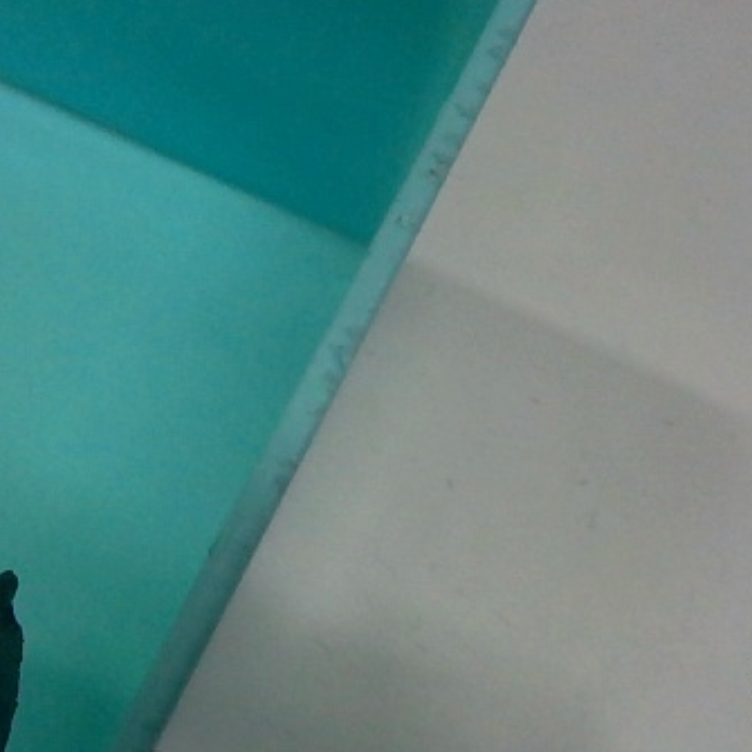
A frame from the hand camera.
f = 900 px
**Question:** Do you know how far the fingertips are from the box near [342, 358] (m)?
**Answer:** Around 0.031 m

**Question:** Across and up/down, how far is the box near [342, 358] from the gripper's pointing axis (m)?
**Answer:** Left by 0.006 m, then up by 0.029 m

